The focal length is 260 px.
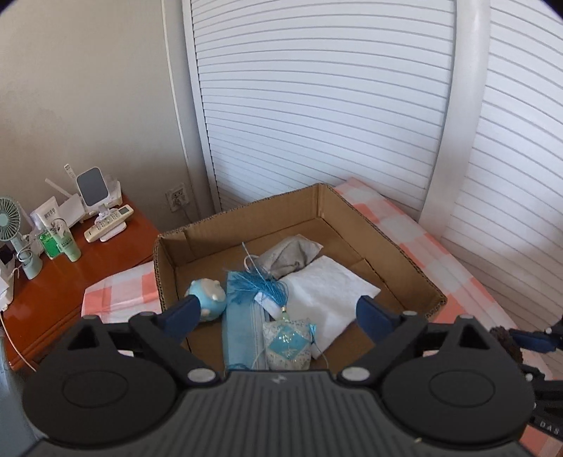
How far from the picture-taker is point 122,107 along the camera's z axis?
623mm

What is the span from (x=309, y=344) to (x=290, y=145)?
0.494 m

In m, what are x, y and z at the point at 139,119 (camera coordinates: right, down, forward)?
(-0.444, -0.371, 0.688)

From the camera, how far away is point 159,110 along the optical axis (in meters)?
0.722

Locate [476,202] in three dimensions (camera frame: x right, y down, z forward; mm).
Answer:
(316, -54, 332)

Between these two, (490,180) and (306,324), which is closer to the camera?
(306,324)

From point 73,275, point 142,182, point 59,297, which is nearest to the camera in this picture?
point 59,297

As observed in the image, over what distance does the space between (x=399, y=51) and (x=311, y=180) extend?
0.372 meters

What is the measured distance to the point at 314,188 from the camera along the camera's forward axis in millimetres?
387

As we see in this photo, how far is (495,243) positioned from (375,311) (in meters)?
0.386

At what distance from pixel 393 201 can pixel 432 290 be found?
0.302 metres

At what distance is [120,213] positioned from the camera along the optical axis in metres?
0.538

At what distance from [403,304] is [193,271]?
278 millimetres

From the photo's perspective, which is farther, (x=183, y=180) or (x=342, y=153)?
(x=183, y=180)

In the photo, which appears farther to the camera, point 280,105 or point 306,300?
point 280,105

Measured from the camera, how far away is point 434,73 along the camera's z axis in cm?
29.8

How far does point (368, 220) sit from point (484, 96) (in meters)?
0.256

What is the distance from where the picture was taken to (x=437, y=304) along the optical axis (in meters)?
0.214

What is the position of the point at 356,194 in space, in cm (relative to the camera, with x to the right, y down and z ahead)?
(14.8, -8.0, 48.3)

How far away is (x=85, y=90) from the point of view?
50.5 centimetres

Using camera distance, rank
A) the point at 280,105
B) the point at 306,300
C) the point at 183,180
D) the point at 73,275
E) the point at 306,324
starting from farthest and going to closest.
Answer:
the point at 183,180 → the point at 280,105 → the point at 73,275 → the point at 306,300 → the point at 306,324

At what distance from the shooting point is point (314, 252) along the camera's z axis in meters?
0.335

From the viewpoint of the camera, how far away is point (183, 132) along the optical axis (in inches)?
32.17
